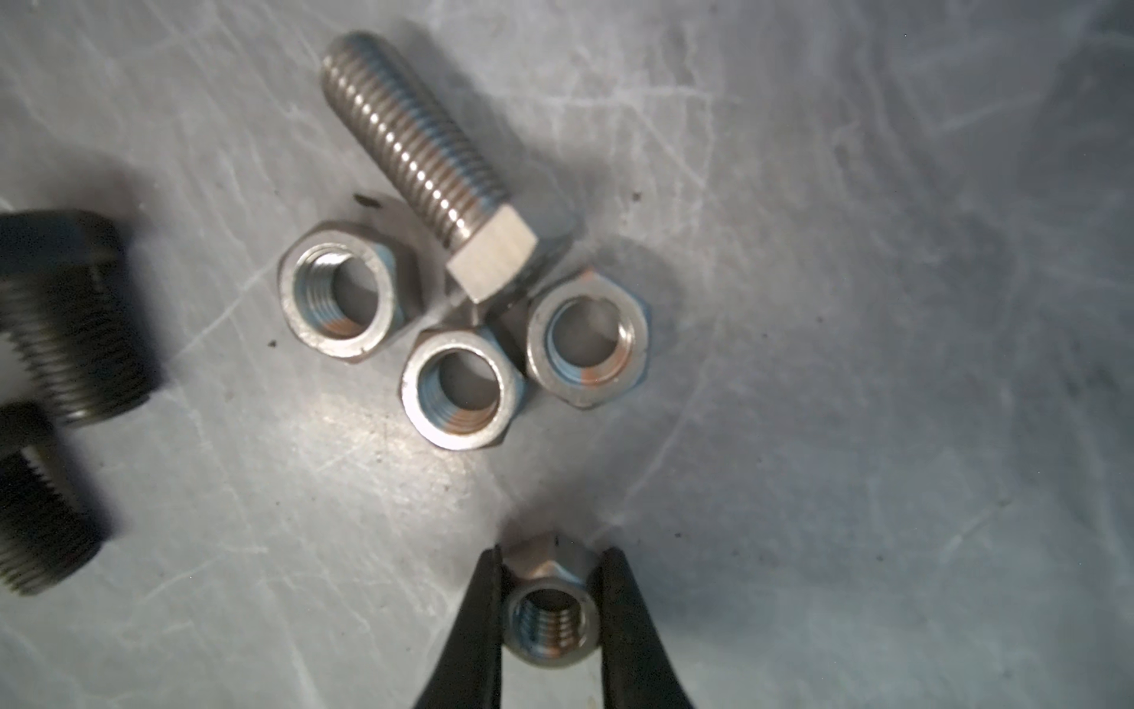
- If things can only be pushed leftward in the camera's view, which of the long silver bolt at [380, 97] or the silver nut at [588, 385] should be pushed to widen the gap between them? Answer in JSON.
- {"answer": "the long silver bolt"}
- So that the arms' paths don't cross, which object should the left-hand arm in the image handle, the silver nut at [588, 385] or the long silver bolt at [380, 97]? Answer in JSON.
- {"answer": "the long silver bolt"}
